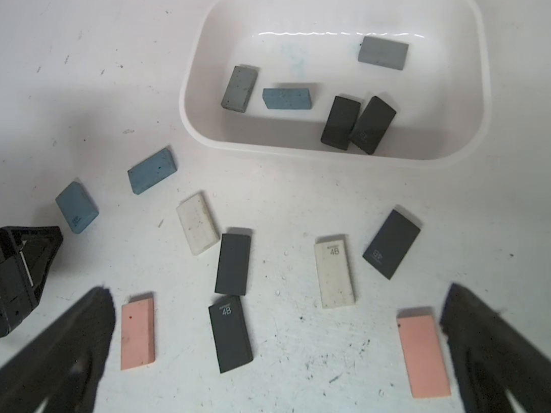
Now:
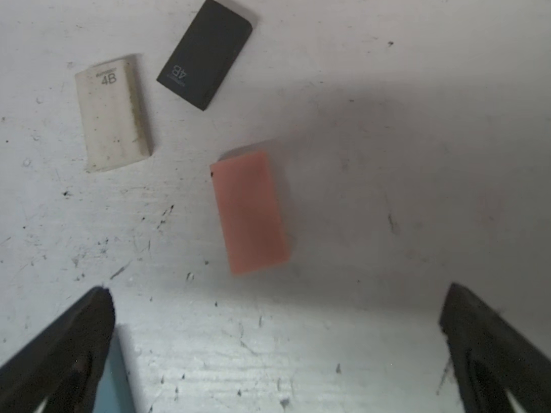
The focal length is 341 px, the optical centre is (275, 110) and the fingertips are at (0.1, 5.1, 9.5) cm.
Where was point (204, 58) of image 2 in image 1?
[392, 248]
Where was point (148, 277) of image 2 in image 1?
[353, 386]
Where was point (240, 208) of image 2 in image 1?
[417, 352]
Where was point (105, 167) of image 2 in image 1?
[328, 306]
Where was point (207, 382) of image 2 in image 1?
out of view
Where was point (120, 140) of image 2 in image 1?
[341, 292]
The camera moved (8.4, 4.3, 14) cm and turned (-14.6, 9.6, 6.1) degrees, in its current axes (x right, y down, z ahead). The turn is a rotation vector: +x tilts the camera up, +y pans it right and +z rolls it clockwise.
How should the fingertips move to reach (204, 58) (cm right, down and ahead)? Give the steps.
In image 1: (392, 248)
Lens distortion: small
Corrected for the turn = (392, 248) rotated by (14.6, -9.6, -6.1) degrees = (334, 142)
Shift in x = 334 − 204 = 130 px
Pixels from centre = 334 − 275 = 59 px
Depth = (focal length × move right − pixels from centre × move ahead) / shift = (341 × 8.4 − 59 × 14) / 130 = (2864.4 − 826) / 130 = 2038.4 / 130 = 15.7 cm
Right of the camera ≈ -3.2 cm
Down from the camera ≈ -2.2 cm
From the fingertips = (right, down, depth) − fingertips = (-3.2, -2.2, 15.7) − (0.1, 5.1, 9.5) = (-3.3, -7.3, 6.2) cm
Between the fingers? no
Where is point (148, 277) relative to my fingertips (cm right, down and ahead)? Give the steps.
In image 1: (353, 386)
Lens distortion: small
Corrected for the turn = (353, 386) rotated by (14.6, -9.6, -6.1) degrees = (307, 255)
Shift in x = 307 − 148 = 159 px
Pixels from centre = 307 − 275 = 32 px
Depth = (focal length × move right − pixels from centre × move ahead) / shift = (341 × 8.4 − 32 × 14) / 159 = (2864.4 − 448) / 159 = 2416.4 / 159 = 15.2 cm
Right of the camera ≈ -5.7 cm
Down from the camera ≈ 6.9 cm
From the fingertips = (right, down, depth) − fingertips = (-5.7, 6.9, 15.2) − (0.1, 5.1, 9.5) = (-5.8, 1.8, 5.7) cm
Between the fingers? no
